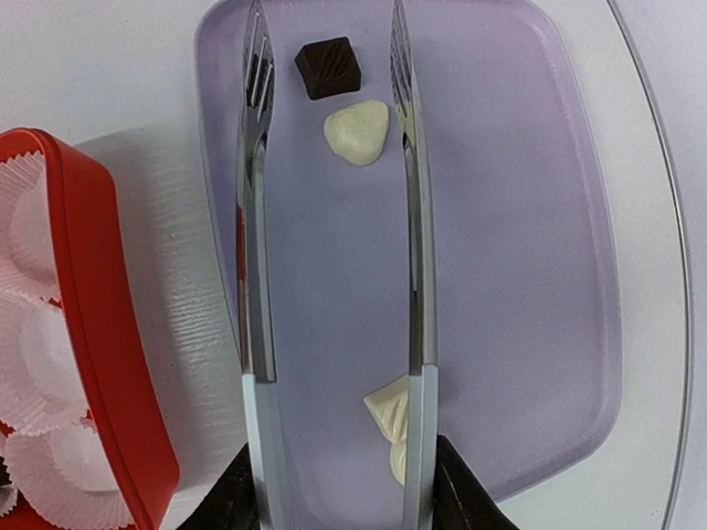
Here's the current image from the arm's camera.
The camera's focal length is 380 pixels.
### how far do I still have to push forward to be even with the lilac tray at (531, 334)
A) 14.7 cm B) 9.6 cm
B)

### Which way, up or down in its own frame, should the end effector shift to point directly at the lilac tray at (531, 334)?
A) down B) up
A)

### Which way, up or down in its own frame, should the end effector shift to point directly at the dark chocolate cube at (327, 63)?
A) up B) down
A)

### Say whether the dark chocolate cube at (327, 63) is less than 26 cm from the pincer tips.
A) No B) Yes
B)

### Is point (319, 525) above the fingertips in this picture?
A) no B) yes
A)

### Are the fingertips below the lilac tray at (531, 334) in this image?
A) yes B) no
A)

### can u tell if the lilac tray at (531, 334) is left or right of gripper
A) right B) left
A)

